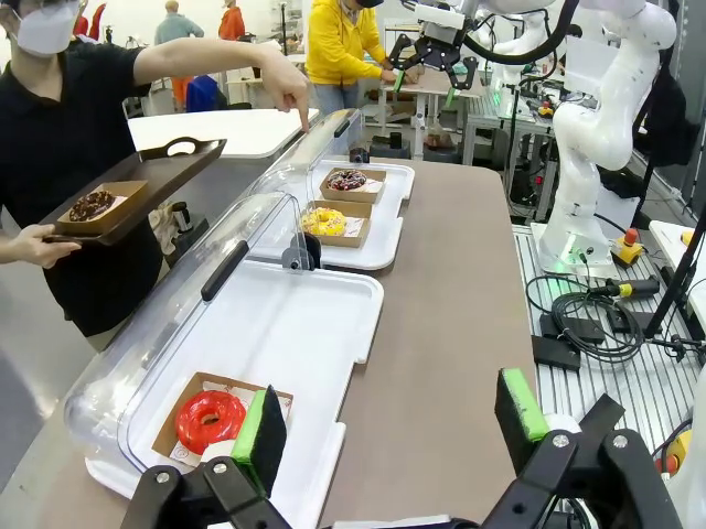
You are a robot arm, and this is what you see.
Depth of the red glazed donut seen at <211, 418> from the viewer?
=> 17.4 in
What is the distance between the camera and point <513, 177>?
=> 107.2 in
Can you tell how far point <81, 410> is from the camera?
=> 11.9 in
So which is further, point <400, 493> or point <504, 359>?
=> Point <504, 359>
Range to point <108, 463>?
=> 15.7 in
Based on this photo, what's the distance between point <504, 359> and the red glazed donut seen at <211, 418>?
=> 16.2 in
